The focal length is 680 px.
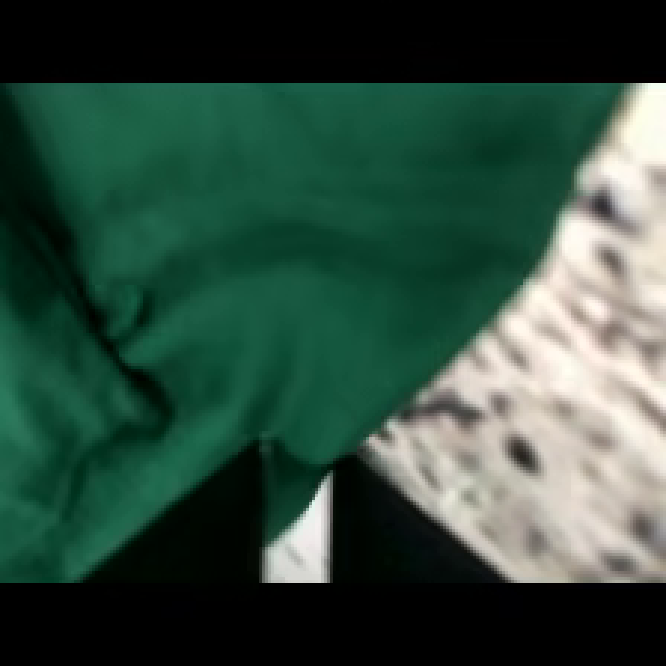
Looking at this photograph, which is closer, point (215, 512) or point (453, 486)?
point (215, 512)

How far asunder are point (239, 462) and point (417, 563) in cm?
5.4

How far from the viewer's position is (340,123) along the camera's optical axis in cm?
14.7

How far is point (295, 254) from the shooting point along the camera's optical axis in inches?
6.64

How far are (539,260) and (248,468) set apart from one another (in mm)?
78

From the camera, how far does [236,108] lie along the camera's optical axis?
156 millimetres

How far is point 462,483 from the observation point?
0.20 m

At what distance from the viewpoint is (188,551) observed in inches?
4.25

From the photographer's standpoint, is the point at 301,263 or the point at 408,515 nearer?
the point at 408,515

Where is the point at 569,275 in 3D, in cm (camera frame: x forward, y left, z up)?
(16.1, -6.6, 2.2)

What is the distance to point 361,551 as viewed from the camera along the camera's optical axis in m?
0.12

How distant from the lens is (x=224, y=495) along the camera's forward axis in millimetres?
131

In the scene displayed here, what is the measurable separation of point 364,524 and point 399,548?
0.47 inches

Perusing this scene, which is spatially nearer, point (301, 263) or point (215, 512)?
point (215, 512)

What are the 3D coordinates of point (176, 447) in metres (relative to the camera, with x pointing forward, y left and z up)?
(0.218, 0.036, -0.025)

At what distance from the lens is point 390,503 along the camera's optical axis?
0.13 metres

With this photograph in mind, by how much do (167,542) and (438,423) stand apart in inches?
4.26

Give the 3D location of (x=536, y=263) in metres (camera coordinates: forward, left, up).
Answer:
(0.150, -0.055, 0.024)

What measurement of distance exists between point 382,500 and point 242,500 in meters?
0.03

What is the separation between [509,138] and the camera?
14.0 cm
